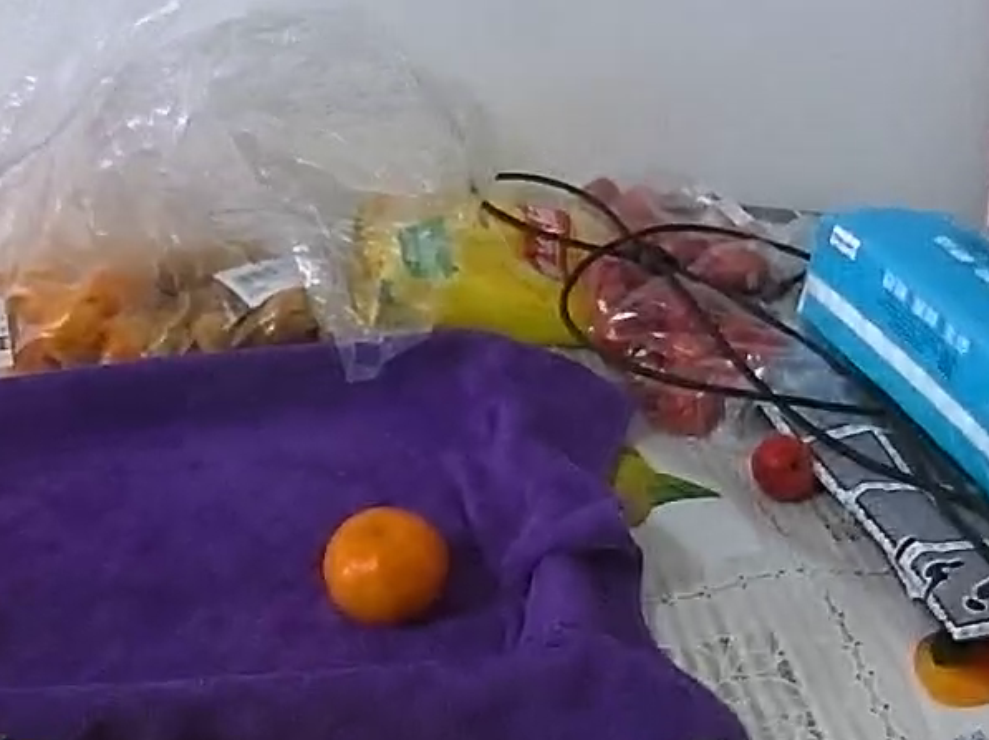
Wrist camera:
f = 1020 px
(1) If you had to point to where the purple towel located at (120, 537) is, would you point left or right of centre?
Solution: left
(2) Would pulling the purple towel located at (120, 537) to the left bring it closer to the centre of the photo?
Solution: no
